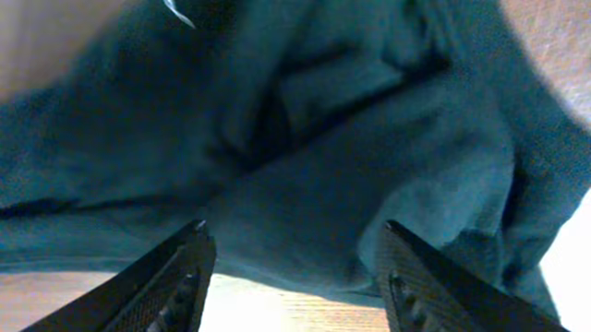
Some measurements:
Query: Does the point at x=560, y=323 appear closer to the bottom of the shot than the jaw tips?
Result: yes
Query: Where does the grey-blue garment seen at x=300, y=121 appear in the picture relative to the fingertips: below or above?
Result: above
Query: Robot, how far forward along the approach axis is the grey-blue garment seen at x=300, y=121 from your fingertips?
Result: 7.6cm
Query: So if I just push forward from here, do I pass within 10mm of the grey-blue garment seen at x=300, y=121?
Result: no
